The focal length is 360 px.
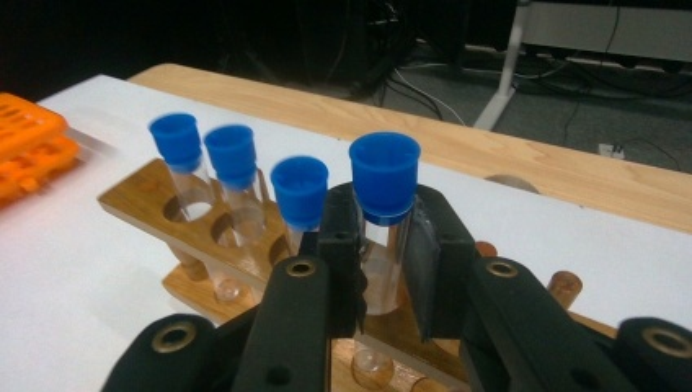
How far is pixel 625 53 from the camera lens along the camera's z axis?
124.2 cm

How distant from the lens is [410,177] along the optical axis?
69mm

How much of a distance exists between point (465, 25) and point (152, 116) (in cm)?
134.2

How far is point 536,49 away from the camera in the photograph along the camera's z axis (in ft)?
5.794

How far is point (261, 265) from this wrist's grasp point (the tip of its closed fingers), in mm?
46

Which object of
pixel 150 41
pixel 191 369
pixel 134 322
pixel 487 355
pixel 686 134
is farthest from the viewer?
pixel 686 134

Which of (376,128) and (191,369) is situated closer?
(191,369)

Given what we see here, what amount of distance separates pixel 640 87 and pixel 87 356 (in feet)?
6.627

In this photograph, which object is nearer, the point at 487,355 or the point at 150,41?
the point at 487,355

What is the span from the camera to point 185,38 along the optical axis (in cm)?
132.3

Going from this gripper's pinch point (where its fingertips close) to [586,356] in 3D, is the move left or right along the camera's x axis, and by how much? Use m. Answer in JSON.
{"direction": "right", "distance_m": 0.024}

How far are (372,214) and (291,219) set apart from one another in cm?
2.5

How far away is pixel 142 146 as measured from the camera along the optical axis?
0.353 metres

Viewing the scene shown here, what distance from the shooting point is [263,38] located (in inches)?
57.09

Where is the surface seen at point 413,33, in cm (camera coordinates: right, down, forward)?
(37.5, -89.0, 194.3)

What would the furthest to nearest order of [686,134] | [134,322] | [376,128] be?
[686,134]
[376,128]
[134,322]

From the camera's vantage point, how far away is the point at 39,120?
0.311 m

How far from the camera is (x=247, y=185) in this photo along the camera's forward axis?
0.415ft

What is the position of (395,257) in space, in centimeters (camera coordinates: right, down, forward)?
(1.2, 1.4, 8.2)

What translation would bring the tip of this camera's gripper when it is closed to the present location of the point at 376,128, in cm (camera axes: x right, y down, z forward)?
(2.4, -7.8, 26.7)

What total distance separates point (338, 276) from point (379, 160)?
0.025m

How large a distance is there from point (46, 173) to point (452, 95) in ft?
5.177

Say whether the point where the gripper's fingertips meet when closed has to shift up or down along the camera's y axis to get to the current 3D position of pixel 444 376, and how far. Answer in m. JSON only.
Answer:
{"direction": "down", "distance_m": 0.040}

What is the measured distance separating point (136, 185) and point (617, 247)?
27.8cm

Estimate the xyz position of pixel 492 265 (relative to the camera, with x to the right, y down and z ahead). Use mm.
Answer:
(29, 14, 70)

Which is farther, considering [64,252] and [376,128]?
[376,128]

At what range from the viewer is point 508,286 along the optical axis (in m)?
0.064
